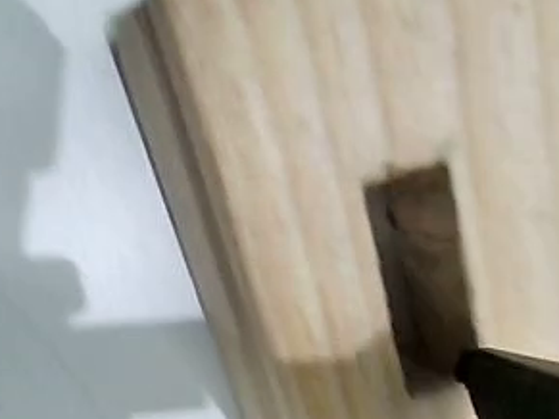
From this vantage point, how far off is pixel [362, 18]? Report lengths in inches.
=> 3.7 inches, roughly.
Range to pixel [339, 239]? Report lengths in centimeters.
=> Estimated at 9.3 centimeters.
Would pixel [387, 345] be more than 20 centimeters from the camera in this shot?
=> no
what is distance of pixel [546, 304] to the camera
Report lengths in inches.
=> I'd estimate 4.3 inches.
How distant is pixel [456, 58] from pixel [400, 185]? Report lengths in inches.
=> I get 0.8 inches.
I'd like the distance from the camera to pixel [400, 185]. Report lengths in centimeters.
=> 10.0 centimeters.
